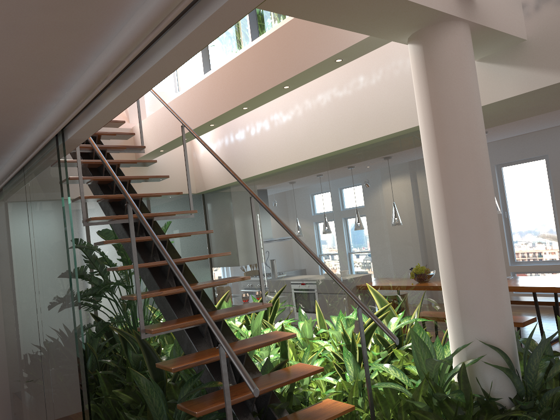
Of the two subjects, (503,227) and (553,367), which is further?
(503,227)

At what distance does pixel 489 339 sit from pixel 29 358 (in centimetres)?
325

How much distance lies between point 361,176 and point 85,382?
2676mm

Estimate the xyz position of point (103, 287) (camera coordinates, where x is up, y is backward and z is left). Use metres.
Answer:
(-0.65, -4.04, 1.47)

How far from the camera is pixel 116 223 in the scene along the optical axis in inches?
130

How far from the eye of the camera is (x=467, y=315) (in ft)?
8.07

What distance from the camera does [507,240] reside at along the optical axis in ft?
26.2

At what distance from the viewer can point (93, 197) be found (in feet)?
10.9

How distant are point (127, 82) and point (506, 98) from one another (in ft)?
7.59

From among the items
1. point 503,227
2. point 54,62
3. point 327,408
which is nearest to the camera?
point 54,62

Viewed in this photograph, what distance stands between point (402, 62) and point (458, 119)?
1342 millimetres

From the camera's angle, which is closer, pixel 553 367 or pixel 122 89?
pixel 122 89

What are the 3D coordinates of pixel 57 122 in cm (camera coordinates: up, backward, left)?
(44, -243, 111)

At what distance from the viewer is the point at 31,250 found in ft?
11.1

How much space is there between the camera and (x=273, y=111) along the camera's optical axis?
491cm

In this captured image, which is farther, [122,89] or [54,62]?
[122,89]

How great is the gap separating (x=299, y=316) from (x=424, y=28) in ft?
9.60

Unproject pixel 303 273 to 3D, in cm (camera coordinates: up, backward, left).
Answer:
(-65, -492, -24)

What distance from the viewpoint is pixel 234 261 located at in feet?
19.5

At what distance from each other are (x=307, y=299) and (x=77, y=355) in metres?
2.64

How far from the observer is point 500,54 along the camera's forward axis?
307 cm

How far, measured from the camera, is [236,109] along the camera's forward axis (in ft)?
13.6

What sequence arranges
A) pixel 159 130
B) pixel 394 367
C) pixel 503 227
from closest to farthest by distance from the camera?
pixel 394 367, pixel 159 130, pixel 503 227
